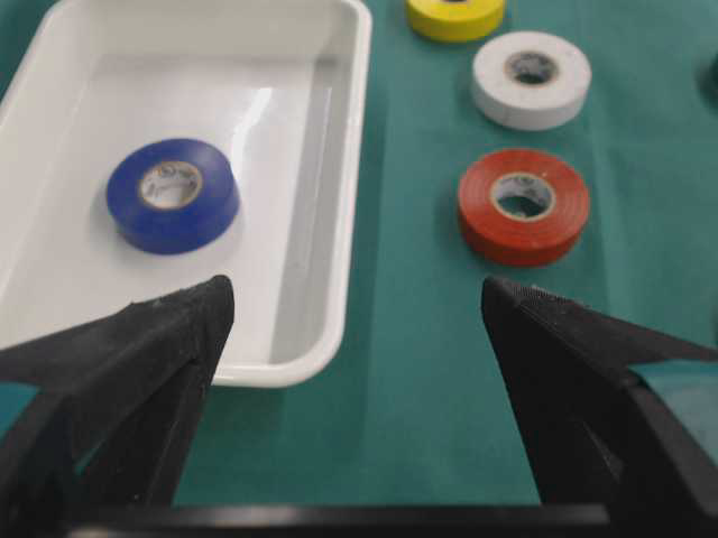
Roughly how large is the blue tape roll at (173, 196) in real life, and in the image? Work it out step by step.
Actual size: about 7.2 cm
Edge pixels: (111, 215), (233, 179)
Apparent size = sqrt((233 - 111)^2 + (215 - 179)^2) = 127 px
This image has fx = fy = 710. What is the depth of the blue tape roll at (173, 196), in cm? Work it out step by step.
Depth = focal length * actual size / apparent size = 710 * 7.2 / 127 = 40.3 cm
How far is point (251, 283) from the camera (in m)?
0.404
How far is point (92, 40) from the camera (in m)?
0.506
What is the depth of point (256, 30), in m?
0.497
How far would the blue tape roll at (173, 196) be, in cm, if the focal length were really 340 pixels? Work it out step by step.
Depth = focal length * actual size / apparent size = 340 * 7.2 / 127 = 19.3 cm
